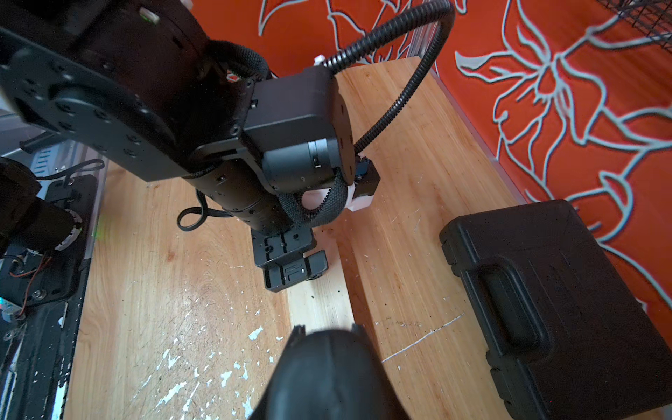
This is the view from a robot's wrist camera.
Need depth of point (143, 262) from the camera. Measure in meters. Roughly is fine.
0.36
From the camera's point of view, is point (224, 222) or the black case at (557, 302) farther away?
point (224, 222)
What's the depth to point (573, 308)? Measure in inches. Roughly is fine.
11
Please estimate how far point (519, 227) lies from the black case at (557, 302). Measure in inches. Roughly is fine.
4
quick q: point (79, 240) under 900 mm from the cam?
yes
